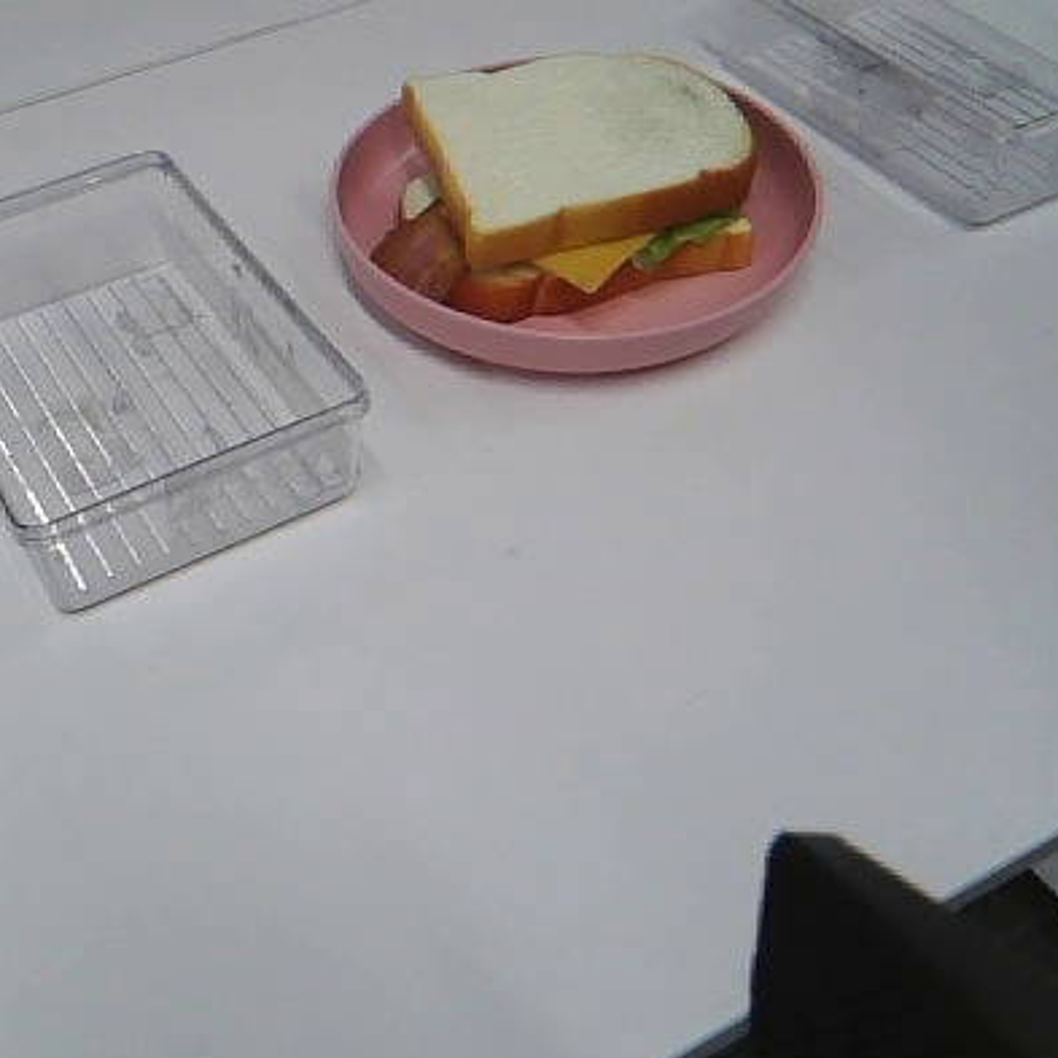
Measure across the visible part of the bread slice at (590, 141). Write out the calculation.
Physical size ≈ 13.2 cm
Edges: (438, 176), (738, 109)
Apparent size = √((738 - 438)² + (176 - 109)²) = 307 px
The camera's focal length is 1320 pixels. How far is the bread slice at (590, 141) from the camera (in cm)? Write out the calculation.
Depth = focal length · physical size / apparent size = 1320 · 13.2 / 307 = 56.8 cm
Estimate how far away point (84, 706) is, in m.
0.44
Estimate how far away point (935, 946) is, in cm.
9.5
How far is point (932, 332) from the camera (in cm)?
54.7
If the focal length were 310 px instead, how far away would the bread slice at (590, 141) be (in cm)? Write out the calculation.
Depth = focal length · physical size / apparent size = 310 · 13.2 / 307 = 13.3 cm
